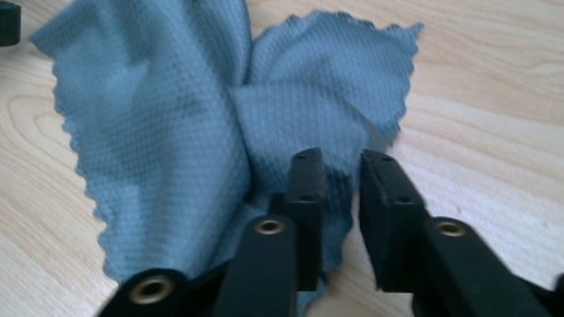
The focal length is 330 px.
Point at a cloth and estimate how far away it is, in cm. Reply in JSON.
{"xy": [192, 102], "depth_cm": 12.0}
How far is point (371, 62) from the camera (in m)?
0.16
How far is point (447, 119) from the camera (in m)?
0.15
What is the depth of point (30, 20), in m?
0.19
